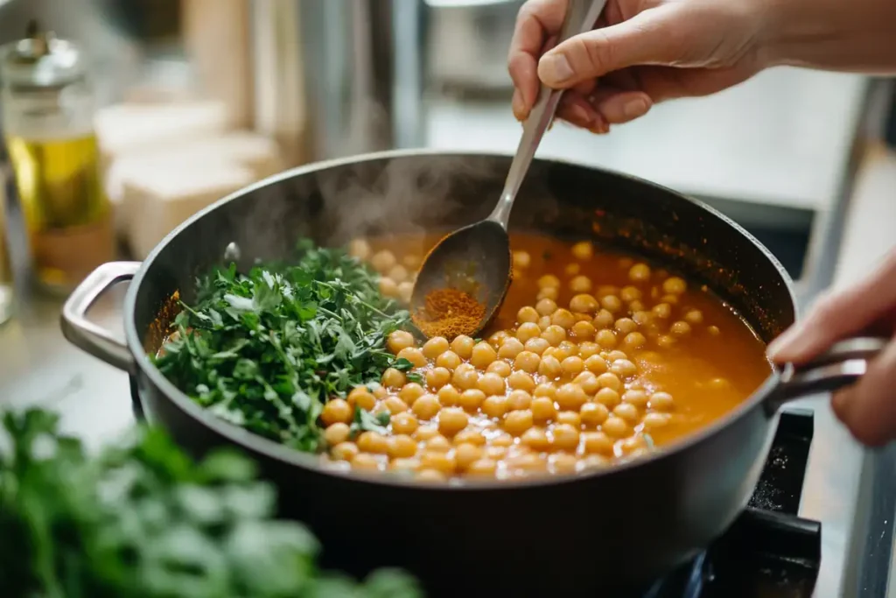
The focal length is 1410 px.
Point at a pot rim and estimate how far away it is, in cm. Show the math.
Location: (381, 476)
Endpoints: (129, 336), (780, 369)
Size in pixels = √((780 - 129)² + (369 - 336)²) = 652 px
True size ≈ 28.0 cm
Distance = focal length · true size / size in pixels = 1410 · 28.0 / 652 = 60.6 cm
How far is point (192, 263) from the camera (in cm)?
79.9
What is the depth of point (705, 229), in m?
0.849
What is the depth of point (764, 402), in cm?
63.1
